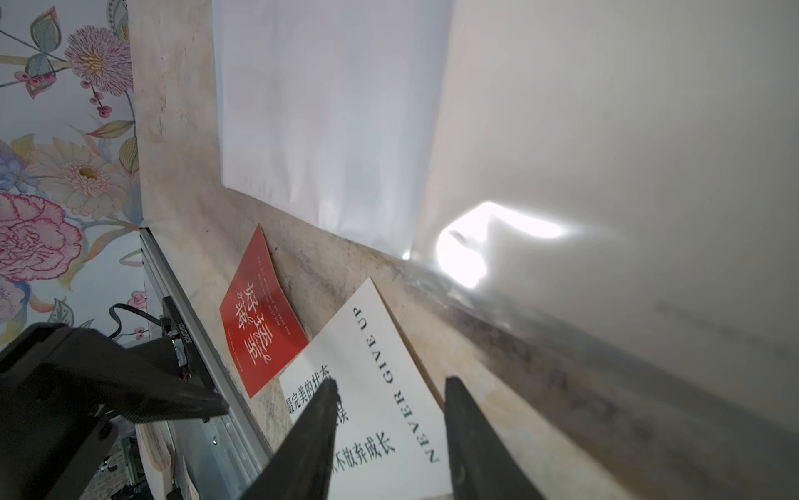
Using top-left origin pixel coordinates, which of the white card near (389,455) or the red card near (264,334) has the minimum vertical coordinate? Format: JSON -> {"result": "the red card"}
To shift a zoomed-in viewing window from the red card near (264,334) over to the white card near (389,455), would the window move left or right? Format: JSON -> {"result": "right"}
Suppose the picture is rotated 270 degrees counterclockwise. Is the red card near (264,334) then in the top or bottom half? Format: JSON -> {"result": "top"}
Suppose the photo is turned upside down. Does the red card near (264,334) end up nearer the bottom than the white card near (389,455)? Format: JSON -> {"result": "yes"}
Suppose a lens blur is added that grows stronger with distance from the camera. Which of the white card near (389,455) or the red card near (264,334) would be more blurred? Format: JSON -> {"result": "the red card"}
